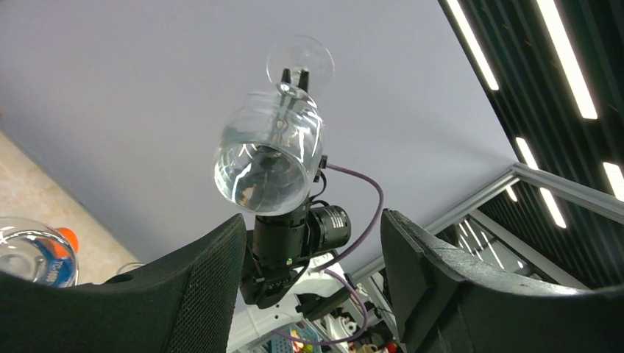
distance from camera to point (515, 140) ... 313.1 centimetres
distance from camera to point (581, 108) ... 205.4 centimetres
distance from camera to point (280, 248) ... 34.6 centimetres
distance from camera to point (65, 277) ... 56.9 centimetres
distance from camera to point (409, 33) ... 72.4 centimetres
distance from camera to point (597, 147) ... 219.2 centimetres
